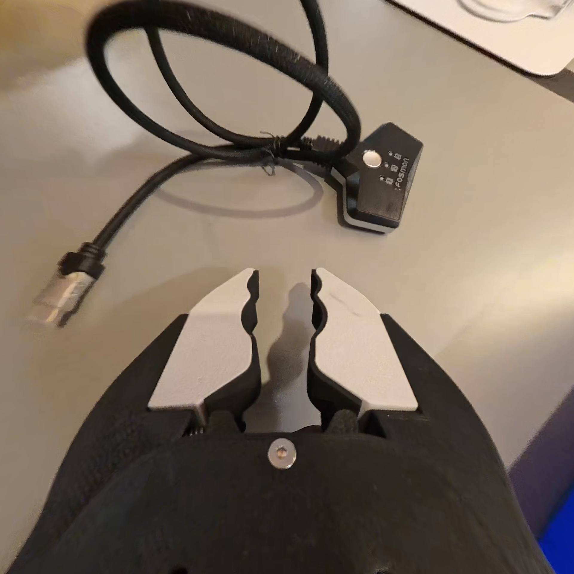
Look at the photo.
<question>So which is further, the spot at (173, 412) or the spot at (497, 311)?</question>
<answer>The spot at (497, 311).</answer>
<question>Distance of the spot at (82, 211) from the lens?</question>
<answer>About 18.8 cm.</answer>
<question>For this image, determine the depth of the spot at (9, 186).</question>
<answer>About 19.3 cm.</answer>
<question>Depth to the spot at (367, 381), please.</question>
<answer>About 6.8 cm.</answer>
